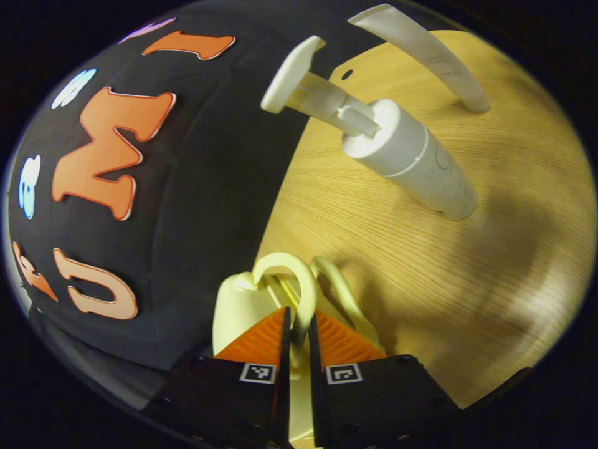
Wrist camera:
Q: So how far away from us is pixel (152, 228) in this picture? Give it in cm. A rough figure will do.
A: 43 centimetres.
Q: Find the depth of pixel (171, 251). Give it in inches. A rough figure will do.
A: 19 inches.
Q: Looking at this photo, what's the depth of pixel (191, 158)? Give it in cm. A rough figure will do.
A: 44 centimetres.
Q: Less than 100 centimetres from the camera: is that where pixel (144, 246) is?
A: Yep.
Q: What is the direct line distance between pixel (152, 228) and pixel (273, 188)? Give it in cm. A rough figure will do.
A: 37 centimetres.
